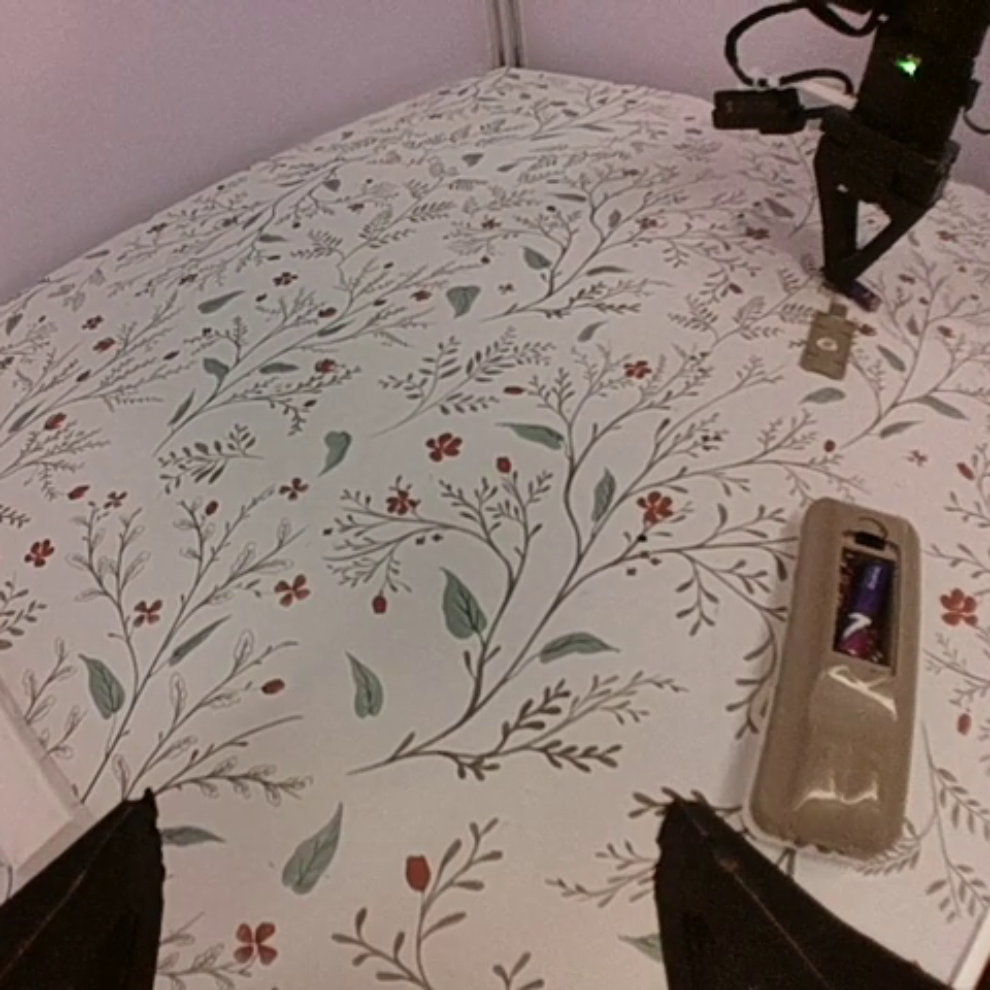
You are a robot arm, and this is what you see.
[request] What's the lateral misalignment of the purple-red battery relative to the jaws?
[reply] 155 millimeters to the right
